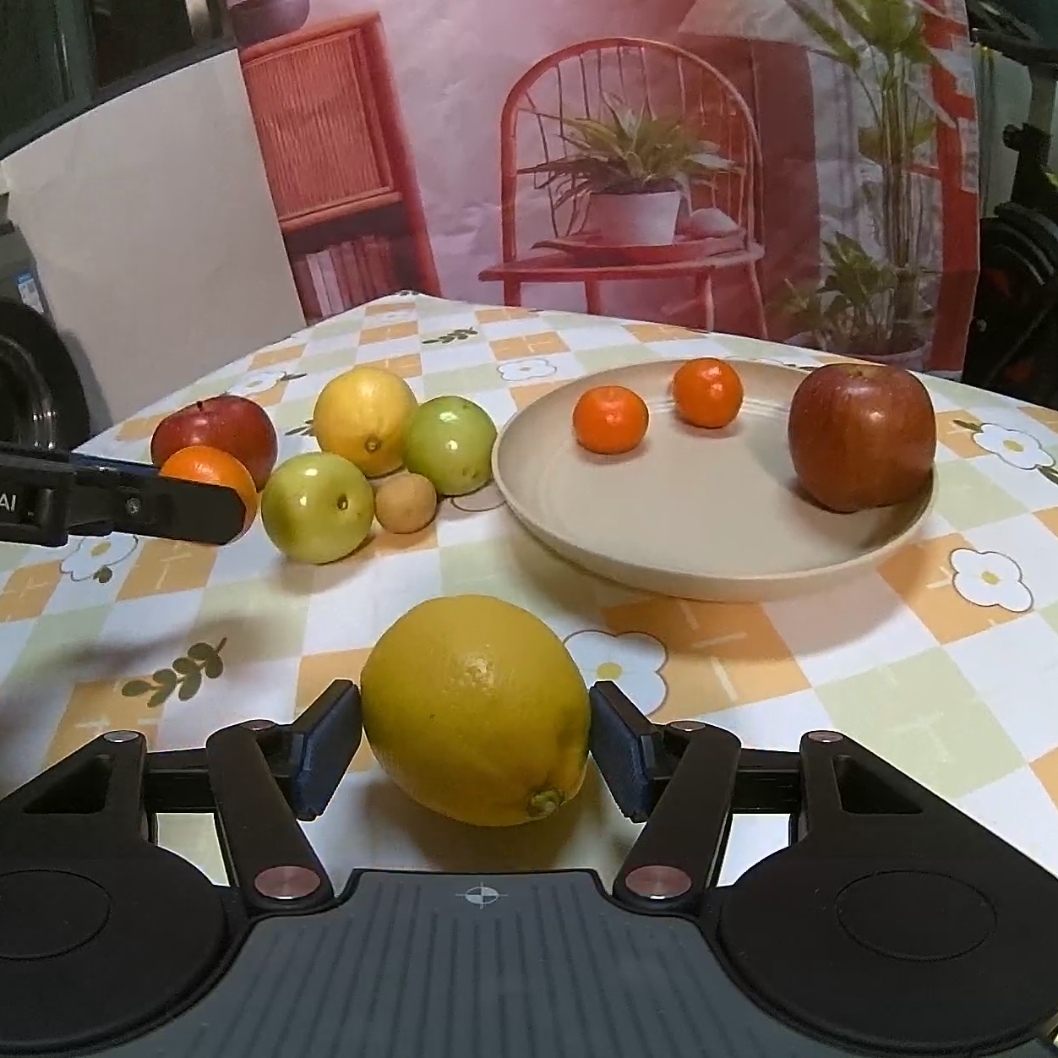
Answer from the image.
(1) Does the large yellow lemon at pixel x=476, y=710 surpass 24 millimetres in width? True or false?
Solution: True
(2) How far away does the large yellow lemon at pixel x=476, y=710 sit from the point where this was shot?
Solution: Close to 11.9 centimetres.
